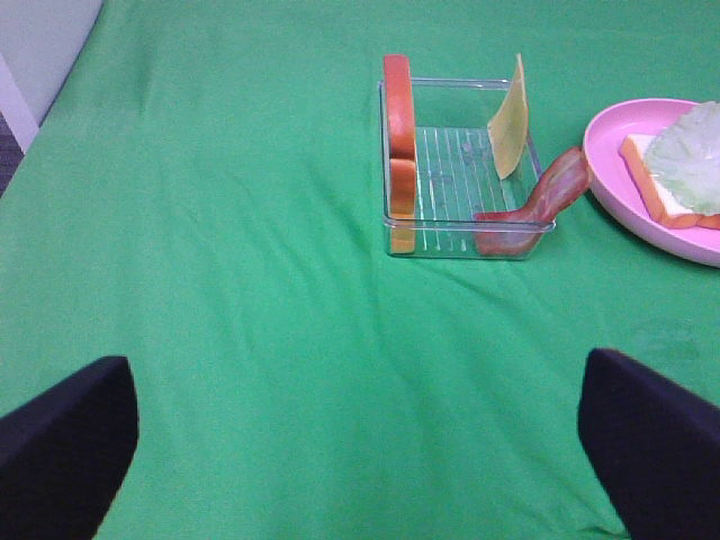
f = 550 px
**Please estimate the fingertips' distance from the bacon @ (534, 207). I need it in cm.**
35.4

